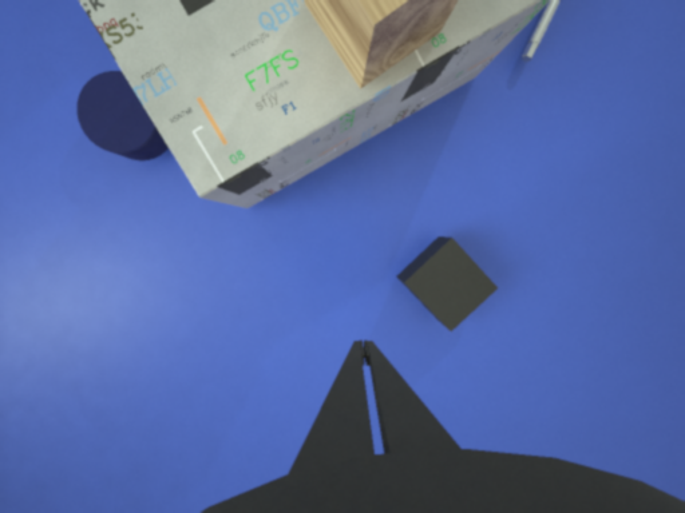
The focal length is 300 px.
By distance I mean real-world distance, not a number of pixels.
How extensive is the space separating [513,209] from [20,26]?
36.6 cm

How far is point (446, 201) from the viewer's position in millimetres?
225

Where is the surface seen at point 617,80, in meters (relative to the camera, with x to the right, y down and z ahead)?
(0.202, -0.129, 0.222)

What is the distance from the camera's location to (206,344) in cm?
22.9

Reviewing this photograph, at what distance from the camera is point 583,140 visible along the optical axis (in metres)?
0.23

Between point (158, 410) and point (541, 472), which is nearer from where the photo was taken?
point (541, 472)

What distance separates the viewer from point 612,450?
0.25 meters

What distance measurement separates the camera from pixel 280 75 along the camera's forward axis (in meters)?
0.14

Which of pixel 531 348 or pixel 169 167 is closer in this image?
pixel 169 167

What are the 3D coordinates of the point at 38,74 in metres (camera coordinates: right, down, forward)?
(-0.208, -0.125, 0.206)

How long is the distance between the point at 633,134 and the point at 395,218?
0.622ft

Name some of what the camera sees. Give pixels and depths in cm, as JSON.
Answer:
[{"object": "cylinder", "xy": [118, 118], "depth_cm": 18.9}, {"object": "box", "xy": [278, 83], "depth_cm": 13.5}, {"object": "block", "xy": [447, 282], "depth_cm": 20.5}]

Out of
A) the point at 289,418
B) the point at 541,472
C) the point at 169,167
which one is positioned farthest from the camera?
the point at 289,418

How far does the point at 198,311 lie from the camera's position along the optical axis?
0.23 meters

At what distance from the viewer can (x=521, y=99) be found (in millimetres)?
220

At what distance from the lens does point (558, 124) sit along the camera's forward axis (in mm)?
223

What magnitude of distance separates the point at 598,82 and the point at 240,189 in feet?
0.88

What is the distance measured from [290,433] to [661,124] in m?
0.37
